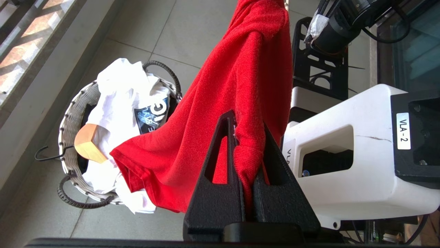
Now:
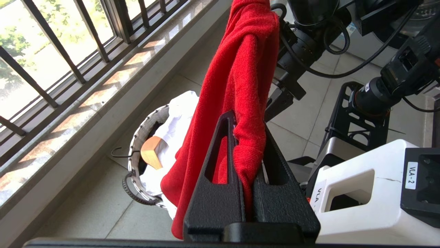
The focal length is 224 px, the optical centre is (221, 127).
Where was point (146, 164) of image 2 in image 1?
[86, 159]
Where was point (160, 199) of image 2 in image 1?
[115, 195]
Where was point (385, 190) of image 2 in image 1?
[371, 153]
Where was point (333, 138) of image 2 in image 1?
[296, 88]
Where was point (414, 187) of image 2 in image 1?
[408, 146]
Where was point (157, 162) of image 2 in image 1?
[100, 154]
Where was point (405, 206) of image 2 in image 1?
[401, 173]
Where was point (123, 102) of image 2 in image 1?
[38, 86]
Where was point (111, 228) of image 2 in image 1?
[71, 233]
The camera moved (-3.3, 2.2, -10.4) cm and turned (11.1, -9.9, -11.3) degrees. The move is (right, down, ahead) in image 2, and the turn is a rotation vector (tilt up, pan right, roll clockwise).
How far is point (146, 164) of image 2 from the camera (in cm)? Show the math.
Match in image 1: (86, 159)
Lens distortion: small
Corrected for the turn = (86, 159) rotated by (-11.1, 9.9, 11.3) degrees = (123, 177)
Disparity in x = 123 - 146 = -23 px
Pixels from centre = 123 - 221 = -98 px
Depth = (focal length * move right - pixels from centre * move ahead) / disparity = (224 * (-3.3) - (-98) * (-10.4)) / (-23) = (-739.2 - 1019.2) / (-23) = -1758.4 / (-23) = 76.5 cm
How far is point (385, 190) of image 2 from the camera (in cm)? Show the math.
Match in image 1: (371, 153)
Lens distortion: small
Corrected for the turn = (371, 153) rotated by (-11.1, 9.9, 11.3) degrees = (432, 246)
Disparity in y = 246 - 190 = 56 px
Pixels from centre = 246 - 127 = 119 px
Depth = (focal length * move down - pixels from centre * move ahead) / disparity = (224 * 2.2 - 119 * (-10.4)) / 56 = (492.8 - (-1237.6)) / 56 = 1730.4 / 56 = 30.9 cm
